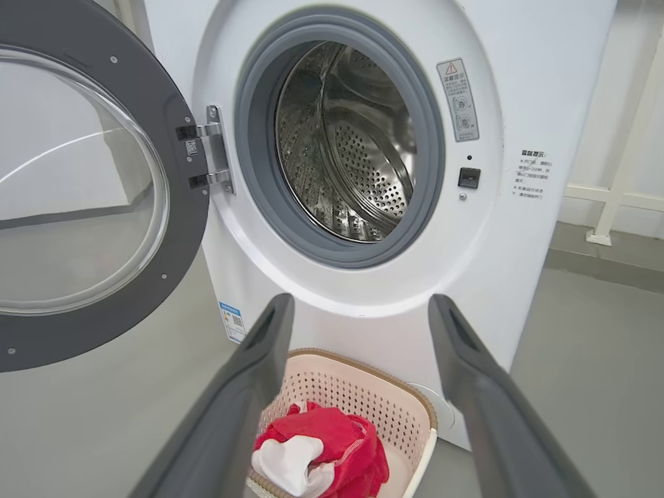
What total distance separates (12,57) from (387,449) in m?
0.686

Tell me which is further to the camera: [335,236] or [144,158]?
[335,236]

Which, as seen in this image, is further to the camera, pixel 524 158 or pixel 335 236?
pixel 335 236

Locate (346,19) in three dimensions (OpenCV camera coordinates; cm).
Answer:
(1.5, -24.4, 35.6)

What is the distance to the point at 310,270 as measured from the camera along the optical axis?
568 millimetres

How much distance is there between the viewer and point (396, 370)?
529mm

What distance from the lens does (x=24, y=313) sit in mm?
404

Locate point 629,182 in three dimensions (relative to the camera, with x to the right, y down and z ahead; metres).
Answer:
(0.817, -0.184, 0.884)

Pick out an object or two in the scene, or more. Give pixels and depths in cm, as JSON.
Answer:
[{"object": "metal hinge", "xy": [212, 148], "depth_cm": 53.2}, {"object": "white railing", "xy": [633, 140], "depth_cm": 84.0}, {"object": "dark latch socket", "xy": [469, 178], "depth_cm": 36.5}]

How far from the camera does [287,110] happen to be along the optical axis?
1.939ft

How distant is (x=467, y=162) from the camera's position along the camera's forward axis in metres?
0.359

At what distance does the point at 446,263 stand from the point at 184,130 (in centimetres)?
40.4

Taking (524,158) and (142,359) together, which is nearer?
(524,158)

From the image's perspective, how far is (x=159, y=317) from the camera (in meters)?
0.919

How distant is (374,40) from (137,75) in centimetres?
29.4

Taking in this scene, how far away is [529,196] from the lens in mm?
325

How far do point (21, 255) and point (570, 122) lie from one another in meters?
0.576

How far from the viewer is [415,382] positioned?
51.7cm
